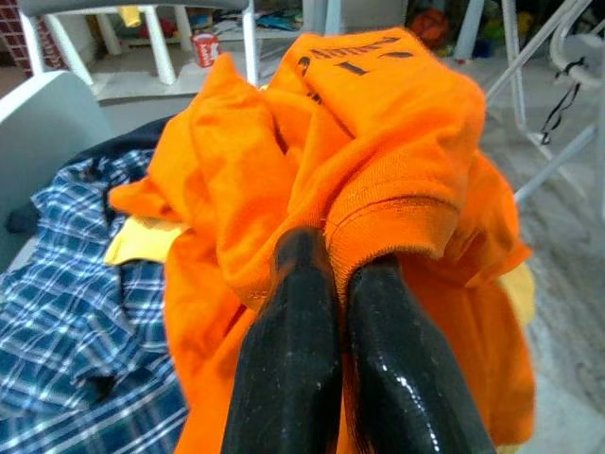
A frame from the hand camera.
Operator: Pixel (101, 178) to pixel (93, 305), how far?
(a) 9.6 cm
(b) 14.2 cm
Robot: b
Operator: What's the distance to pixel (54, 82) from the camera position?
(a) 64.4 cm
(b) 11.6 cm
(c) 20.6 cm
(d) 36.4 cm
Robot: d
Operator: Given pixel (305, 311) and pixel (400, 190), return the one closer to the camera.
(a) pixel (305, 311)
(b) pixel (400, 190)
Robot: a
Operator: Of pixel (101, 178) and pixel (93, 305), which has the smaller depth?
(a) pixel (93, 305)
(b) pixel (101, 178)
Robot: a
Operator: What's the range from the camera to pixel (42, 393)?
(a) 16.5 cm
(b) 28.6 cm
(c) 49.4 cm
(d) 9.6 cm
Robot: a
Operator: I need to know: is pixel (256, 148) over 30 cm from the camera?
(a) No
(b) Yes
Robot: a
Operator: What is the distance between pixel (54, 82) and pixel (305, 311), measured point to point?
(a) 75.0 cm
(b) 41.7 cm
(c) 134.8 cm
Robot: b
